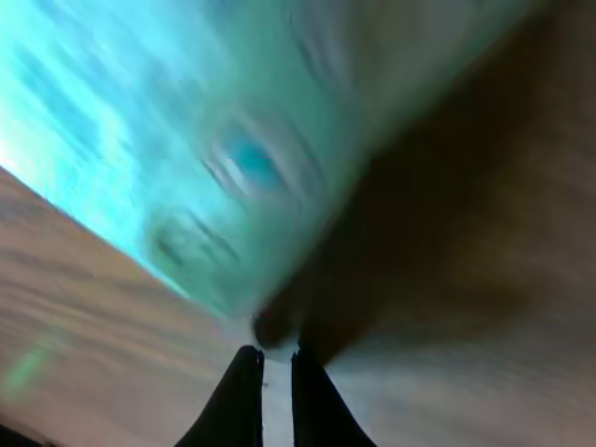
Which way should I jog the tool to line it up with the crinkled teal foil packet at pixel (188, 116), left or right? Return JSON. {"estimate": "left"}
